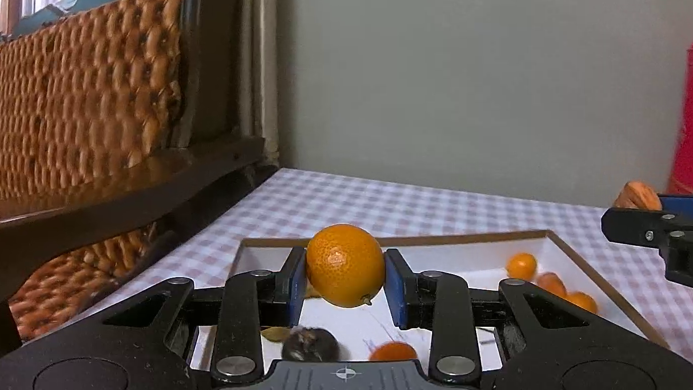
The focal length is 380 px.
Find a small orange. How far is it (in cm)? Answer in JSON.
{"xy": [344, 258], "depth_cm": 13.6}
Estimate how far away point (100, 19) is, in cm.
59.4
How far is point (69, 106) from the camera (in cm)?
62.3
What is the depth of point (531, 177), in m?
0.60
